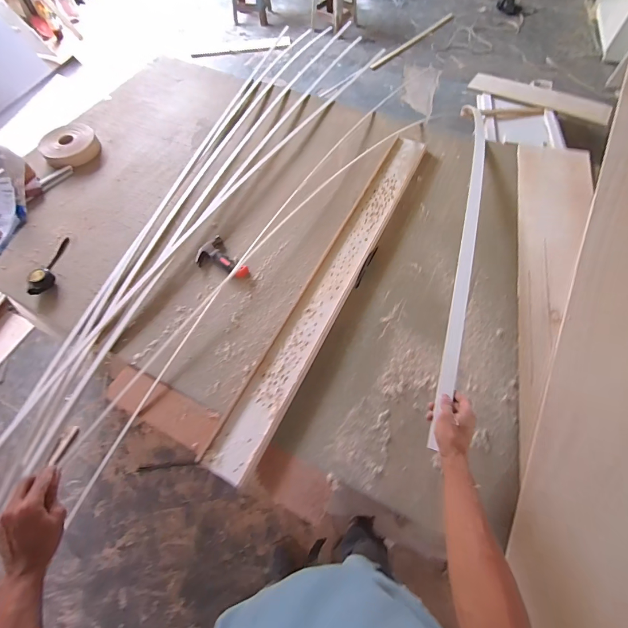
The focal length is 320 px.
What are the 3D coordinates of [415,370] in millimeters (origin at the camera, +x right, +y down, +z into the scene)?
(238, 133, 764)

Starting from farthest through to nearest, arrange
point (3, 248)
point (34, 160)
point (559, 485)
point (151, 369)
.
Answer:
1. point (34, 160)
2. point (3, 248)
3. point (151, 369)
4. point (559, 485)

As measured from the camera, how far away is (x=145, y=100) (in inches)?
50.72

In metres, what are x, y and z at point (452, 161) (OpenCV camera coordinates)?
(0.472, -0.519, 1.102)

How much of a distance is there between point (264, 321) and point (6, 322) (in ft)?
5.870

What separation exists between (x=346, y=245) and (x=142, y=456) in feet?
4.343

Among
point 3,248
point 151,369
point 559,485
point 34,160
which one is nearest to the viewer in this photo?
point 559,485

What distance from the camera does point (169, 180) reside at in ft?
3.657

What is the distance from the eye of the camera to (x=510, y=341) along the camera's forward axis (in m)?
0.782

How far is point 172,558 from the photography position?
128.0 centimetres

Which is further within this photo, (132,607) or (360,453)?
(132,607)

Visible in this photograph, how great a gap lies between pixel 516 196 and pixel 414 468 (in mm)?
869

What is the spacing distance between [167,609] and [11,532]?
1.115 m

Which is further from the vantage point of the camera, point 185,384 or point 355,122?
point 355,122

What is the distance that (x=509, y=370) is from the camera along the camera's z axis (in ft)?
2.471

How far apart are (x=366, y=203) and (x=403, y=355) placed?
494 mm

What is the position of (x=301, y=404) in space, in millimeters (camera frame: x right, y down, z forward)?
(-29, 203, 730)

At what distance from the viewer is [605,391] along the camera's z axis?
0.696 meters

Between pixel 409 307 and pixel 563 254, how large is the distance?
45.9 centimetres

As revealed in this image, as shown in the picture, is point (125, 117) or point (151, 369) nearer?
point (151, 369)

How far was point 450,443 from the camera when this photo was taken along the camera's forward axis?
54.9cm

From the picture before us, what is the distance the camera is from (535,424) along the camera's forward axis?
68.4cm

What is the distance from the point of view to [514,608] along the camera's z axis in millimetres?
393
